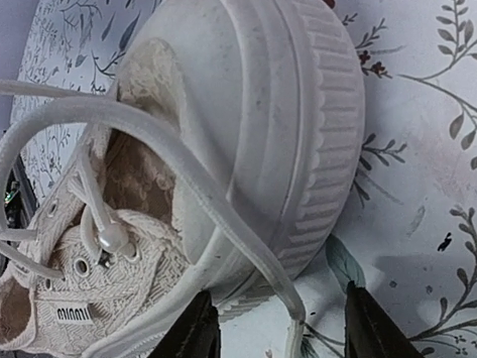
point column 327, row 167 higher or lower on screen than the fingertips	Higher
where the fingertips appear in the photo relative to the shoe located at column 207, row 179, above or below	Below
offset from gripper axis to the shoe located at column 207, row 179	Left: 2 centimetres, up: 5 centimetres
